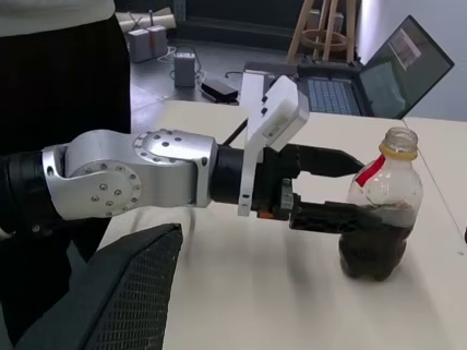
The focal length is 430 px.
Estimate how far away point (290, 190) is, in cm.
33.5
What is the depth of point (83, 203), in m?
0.299
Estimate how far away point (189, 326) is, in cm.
31.6
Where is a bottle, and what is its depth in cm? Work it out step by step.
Pixel: (387, 186)
Edges: (360, 277), (406, 129)
Span in pixels = √((406 - 360)² + (277 - 129)²) = 155 px
Physical span ≈ 13.1 cm
Depth = focal length × physical span / span in pixels = 430 × 13.1 / 155 = 36.3 cm
